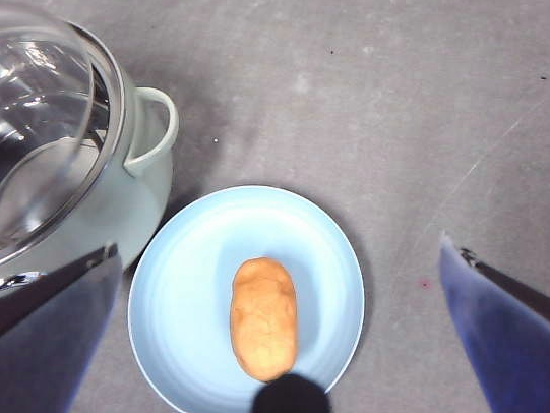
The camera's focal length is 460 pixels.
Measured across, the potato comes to 0.051 meters.
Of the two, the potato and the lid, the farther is the lid.
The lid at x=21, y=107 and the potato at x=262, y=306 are 0.308 meters apart.
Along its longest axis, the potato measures 0.091 meters.
